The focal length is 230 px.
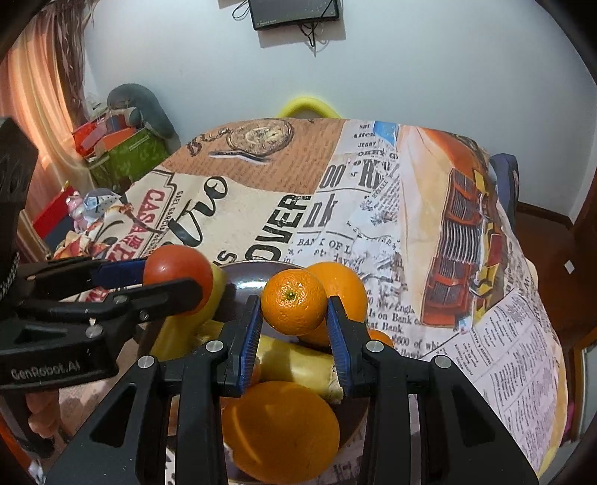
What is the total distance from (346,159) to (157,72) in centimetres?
147.0

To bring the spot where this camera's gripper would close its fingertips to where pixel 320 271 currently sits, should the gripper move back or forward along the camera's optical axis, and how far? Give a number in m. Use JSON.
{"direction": "forward", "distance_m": 0.033}

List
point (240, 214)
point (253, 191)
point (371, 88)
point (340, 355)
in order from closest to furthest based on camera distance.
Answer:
point (340, 355) < point (240, 214) < point (253, 191) < point (371, 88)

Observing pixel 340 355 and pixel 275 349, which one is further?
pixel 275 349

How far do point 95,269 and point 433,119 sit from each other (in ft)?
4.242

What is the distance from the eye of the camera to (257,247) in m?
0.264

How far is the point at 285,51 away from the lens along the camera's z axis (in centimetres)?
81.0

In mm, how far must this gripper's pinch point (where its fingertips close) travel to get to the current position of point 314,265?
51

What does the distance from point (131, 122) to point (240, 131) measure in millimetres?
1211

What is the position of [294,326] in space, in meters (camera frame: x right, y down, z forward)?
(0.002, 0.036, 0.102)

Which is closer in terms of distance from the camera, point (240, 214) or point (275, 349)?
point (275, 349)

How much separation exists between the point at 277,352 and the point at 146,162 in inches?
60.82

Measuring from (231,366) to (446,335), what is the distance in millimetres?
174

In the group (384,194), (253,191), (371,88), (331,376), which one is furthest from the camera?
(371,88)

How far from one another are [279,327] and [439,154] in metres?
0.349

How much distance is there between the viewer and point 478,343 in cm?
13.6

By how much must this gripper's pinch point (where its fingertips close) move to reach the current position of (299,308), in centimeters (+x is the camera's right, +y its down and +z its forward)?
(0.2, -0.9, -2.8)

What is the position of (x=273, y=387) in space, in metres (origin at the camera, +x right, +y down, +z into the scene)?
(-0.009, 0.073, 0.103)

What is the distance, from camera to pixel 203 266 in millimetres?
134

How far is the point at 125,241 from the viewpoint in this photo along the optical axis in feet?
0.950

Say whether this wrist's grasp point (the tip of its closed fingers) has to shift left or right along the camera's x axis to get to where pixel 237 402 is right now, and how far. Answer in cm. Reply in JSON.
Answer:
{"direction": "left", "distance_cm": 2.9}

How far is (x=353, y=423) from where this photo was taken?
4.50 inches

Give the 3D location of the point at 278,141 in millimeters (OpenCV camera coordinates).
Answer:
(-24, -199, 403)

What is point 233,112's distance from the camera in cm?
111.9

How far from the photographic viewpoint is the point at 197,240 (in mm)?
283

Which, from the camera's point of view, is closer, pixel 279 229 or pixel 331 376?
pixel 331 376

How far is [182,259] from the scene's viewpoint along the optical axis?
126mm
